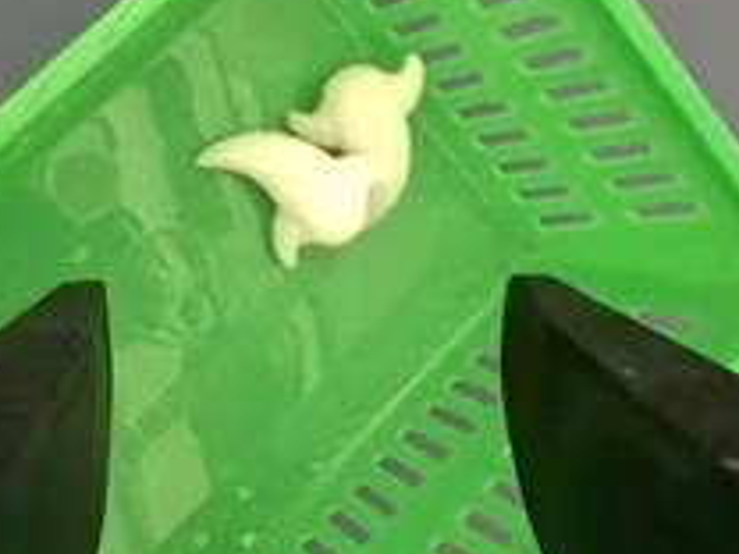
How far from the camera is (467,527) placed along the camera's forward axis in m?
0.201

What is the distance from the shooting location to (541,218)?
0.233m

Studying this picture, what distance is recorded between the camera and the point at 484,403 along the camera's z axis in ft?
0.733

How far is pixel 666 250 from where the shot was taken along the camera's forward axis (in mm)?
216

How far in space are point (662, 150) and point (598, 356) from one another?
11.5 cm

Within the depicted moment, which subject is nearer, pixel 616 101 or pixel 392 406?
pixel 616 101

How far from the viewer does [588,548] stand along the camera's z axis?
0.094 metres

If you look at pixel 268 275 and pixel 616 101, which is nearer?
pixel 616 101

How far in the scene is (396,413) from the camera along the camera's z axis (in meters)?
0.229

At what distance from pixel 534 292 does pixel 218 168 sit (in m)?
0.114

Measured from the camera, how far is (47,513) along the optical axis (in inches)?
3.18

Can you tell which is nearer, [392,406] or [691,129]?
[691,129]

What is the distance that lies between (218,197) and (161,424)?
4.2cm

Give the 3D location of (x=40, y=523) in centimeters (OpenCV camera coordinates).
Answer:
(-2.3, 1.7, 7.9)

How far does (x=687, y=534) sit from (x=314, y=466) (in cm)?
14.9

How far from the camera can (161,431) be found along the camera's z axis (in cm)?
21.1

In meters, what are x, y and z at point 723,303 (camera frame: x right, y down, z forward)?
(0.058, 0.004, 0.208)

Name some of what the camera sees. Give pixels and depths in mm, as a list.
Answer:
- green tray [623,179]: 210 mm
